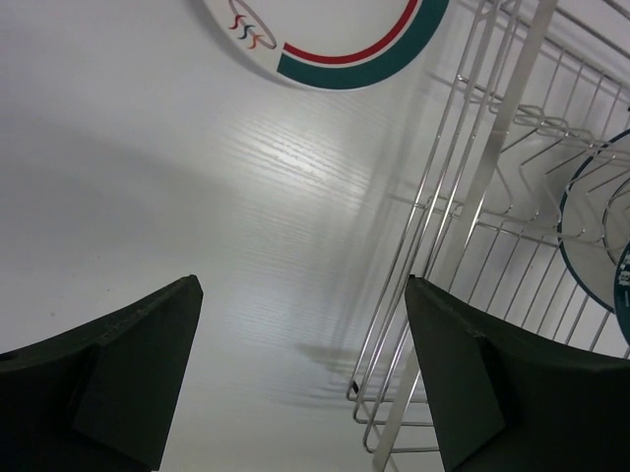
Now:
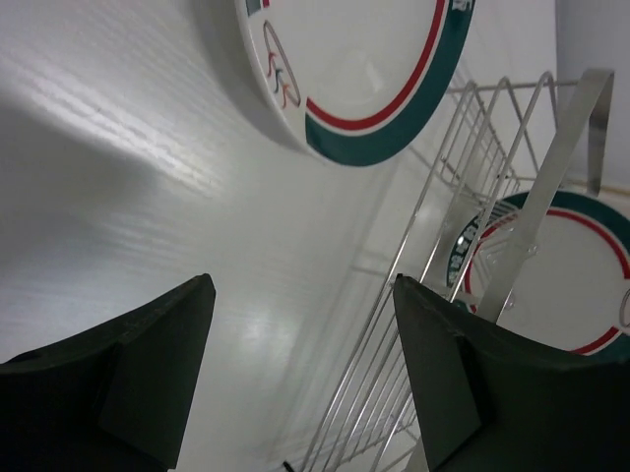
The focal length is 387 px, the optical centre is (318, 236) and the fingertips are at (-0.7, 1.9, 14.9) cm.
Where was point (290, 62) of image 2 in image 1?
[261, 19]
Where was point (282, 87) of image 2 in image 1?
[252, 36]
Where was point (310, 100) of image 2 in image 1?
[289, 45]
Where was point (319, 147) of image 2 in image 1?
[308, 81]
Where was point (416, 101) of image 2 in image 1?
[417, 25]
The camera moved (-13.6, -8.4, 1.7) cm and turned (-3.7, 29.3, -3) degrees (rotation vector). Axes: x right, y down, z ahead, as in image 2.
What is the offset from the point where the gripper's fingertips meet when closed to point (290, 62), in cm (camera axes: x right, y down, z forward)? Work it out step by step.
In image 1: (261, 19)
Lens distortion: small
With the camera's turn undone = (261, 19) rotated by (3.7, -29.3, 3) degrees = (28, -85)
Disparity in x = 28 - 290 = -262 px
Pixels from centre = 28 - 318 = -290 px
Depth = (focal length * move right - pixels from centre * move ahead) / disparity = (387 * (-13.6) - (-290) * 1.7) / (-262) = (-5263.2 - (-493)) / (-262) = -4770.2 / (-262) = 18.2 cm
Right of the camera = (x - centre x) * depth / focal length = (290 - 318) * 18.2 / 387 = -1.3 cm
Down from the camera = (y - centre y) * depth / focal length = (62 - 236) * 18.2 / 387 = -8.2 cm
From the fingertips = (right, down, depth) - fingertips = (-1.3, -8.2, 18.2) - (-0.7, 1.9, 14.9) = (-0.6, -10.1, 3.3) cm
Between the fingers? no
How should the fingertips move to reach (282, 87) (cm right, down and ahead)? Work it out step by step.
In image 1: (252, 36)
Lens distortion: small
With the camera's turn undone = (252, 36) rotated by (3.7, -29.3, 3) degrees = (12, -67)
Disparity in x = 12 - 282 = -270 px
Pixels from centre = 12 - 318 = -306 px
Depth = (focal length * move right - pixels from centre * move ahead) / disparity = (387 * (-13.6) - (-306) * 1.7) / (-270) = (-5263.2 - (-520.2)) / (-270) = -4743 / (-270) = 17.6 cm
Right of the camera = (x - centre x) * depth / focal length = (282 - 318) * 17.6 / 387 = -1.6 cm
Down from the camera = (y - centre y) * depth / focal length = (87 - 236) * 17.6 / 387 = -6.8 cm
From the fingertips = (right, down, depth) - fingertips = (-1.6, -6.8, 17.6) - (-0.7, 1.9, 14.9) = (-0.9, -8.7, 2.7) cm
Between the fingers? no
